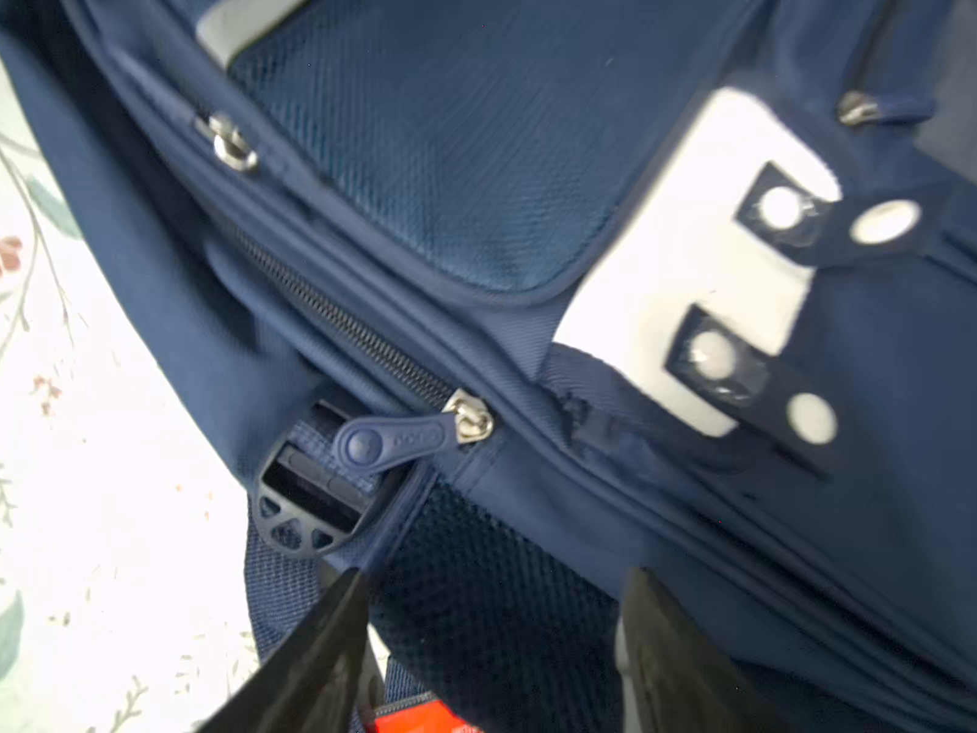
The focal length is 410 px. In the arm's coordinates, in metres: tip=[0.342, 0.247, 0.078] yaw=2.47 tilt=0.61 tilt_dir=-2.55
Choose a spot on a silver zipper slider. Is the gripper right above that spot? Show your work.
Silver zipper slider: pixel (377, 444)
Going straight down, the gripper lands at: (488, 569)
Error right in the picture ≈ -0.028 m
Error up in the picture ≈ 0.031 m
Picture right, in the arm's axes = (cos(yaw), sin(yaw)) = (cos(2.47), sin(2.47)) = (-0.783, 0.622)
Picture up, in the arm's axes = (-sin(yaw), cos(yaw)) = (-0.622, -0.783)
Move = error right × picture right + error up × picture up = -0.028 × (-0.783, 0.622) + 0.031 × (-0.622, -0.783) = (0.003, -0.042) m
New position = tip + move = (0.342, 0.247) + (0.003, -0.042) = (0.345, 0.205) m
Length of the move = √(0.003² + (-0.042)²) = 0.042 m
Lined up (within 0.02 m)? 0.042 ≥ 0.02, so no
